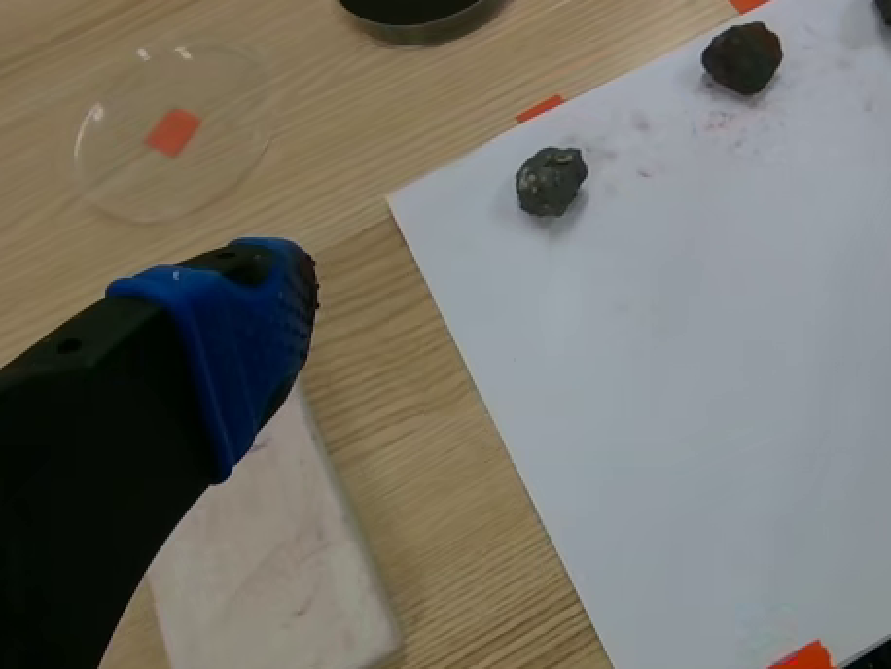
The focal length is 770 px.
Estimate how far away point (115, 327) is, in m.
0.078
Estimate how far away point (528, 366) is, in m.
0.257
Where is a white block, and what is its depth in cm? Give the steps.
Pixel: (265, 561)
Edges: (154, 608), (356, 527)
Apparent size = sqrt((356 - 154)^2 + (608 - 527)^2) = 218 px
Physical size: about 6.4 cm
Distance = focal length * physical size / apparent size = 770 * 6.4 / 218 = 22.6 cm
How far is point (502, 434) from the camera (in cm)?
24.8
